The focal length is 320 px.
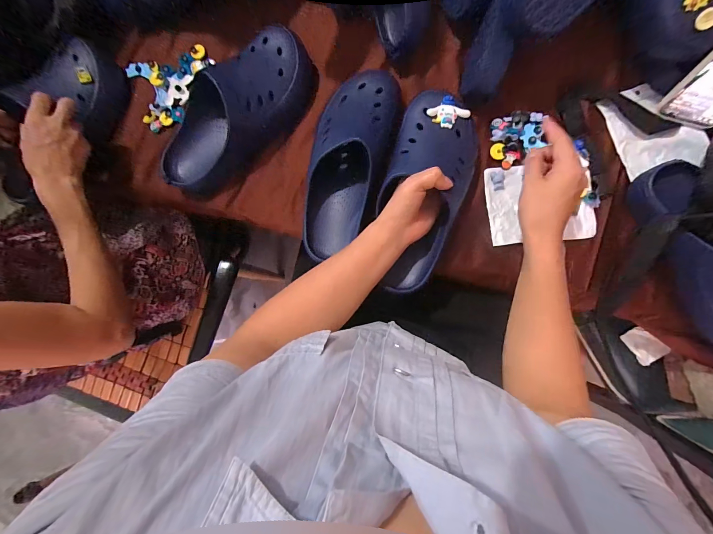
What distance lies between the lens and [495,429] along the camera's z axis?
0.248m

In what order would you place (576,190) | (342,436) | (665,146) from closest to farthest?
(342,436)
(576,190)
(665,146)

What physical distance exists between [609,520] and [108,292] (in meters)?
0.632

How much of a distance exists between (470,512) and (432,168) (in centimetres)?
33.5

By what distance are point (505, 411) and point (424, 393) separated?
0.233 feet

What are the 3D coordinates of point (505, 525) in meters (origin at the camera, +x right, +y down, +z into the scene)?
(0.068, 0.118, 0.146)

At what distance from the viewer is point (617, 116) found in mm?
461

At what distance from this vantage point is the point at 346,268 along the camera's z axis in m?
0.403

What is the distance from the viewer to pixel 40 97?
418 mm

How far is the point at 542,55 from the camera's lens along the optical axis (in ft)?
1.480

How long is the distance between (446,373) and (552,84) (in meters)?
0.457

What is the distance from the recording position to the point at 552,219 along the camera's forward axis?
369 millimetres

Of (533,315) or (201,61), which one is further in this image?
(201,61)

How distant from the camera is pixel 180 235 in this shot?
652 mm

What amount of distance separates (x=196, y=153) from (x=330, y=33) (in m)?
0.287

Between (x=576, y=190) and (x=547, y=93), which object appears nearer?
(x=576, y=190)

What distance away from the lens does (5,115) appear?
45.5cm

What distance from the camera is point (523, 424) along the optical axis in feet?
0.869

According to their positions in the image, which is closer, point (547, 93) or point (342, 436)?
point (342, 436)

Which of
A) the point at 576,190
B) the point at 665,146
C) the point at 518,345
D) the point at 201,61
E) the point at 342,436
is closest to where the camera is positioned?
the point at 342,436

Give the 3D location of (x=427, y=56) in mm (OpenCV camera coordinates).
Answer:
(109, -325, 494)

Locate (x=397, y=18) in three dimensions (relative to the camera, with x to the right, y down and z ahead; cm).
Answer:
(6.0, -36.4, 46.7)

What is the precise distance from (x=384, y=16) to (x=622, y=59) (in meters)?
0.349
